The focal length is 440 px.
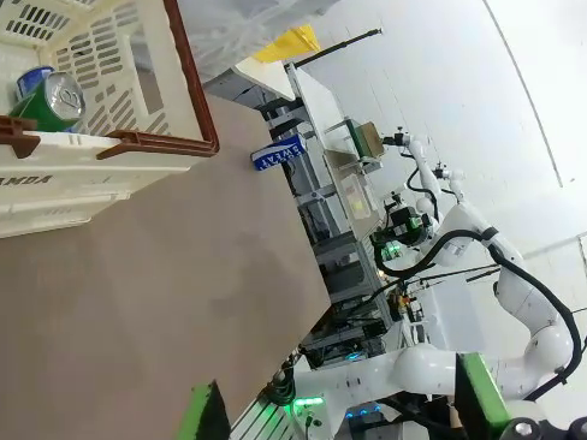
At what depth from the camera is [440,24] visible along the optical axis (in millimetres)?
3543

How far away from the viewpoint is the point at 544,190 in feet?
11.802

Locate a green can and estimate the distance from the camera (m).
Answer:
[53, 99], 0.322 m

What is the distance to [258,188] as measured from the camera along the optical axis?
1.100 m

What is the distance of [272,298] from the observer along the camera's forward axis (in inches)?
38.62

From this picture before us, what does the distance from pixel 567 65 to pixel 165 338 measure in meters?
4.101

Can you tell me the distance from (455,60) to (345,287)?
2.352m

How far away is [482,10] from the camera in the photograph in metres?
3.394

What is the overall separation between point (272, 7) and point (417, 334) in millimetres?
2588

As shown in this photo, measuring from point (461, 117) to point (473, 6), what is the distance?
3.480 ft

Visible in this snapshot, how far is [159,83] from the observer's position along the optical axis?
0.423 metres

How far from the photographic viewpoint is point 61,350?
1.381 feet

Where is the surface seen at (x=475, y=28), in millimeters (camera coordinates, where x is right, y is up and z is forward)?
(1615, 1764, 3453)

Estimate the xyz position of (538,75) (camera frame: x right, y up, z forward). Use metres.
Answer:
(2.191, 1.355, 3.380)

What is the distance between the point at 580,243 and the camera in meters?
3.568

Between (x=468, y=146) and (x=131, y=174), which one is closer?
(x=131, y=174)

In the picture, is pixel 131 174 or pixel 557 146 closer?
pixel 131 174

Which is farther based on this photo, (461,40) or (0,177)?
(461,40)
